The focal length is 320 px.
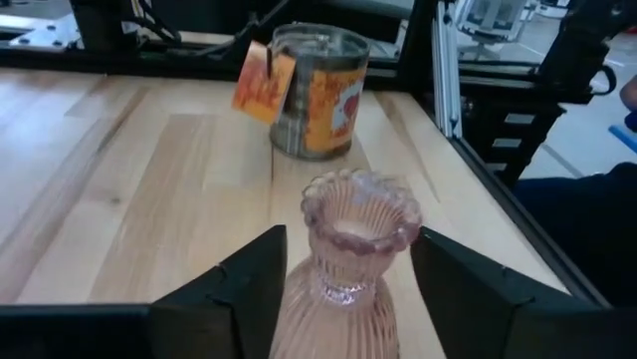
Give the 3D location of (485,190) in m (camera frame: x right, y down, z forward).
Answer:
(0.144, 0.007, 0.281)

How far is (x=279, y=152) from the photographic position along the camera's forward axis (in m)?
0.284

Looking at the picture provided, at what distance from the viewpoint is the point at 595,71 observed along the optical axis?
435 millimetres

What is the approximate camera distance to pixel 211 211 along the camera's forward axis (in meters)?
0.222

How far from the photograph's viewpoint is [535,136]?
0.477m

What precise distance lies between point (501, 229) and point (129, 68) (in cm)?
40.3

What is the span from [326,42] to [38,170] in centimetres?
23.0

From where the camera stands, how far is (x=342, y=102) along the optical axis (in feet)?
0.813

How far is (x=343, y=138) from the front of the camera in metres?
0.275

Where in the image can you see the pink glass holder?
(342, 269)

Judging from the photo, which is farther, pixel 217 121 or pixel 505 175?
pixel 505 175

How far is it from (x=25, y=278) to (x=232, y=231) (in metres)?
0.108

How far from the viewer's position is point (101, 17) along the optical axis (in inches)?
12.96

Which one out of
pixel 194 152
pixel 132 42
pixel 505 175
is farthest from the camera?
pixel 505 175

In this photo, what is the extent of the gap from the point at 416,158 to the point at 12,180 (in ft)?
1.031

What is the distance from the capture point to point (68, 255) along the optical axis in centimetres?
18.0

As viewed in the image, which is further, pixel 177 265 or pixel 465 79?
pixel 465 79

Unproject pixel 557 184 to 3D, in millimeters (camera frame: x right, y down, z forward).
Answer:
(419, 3, 565)
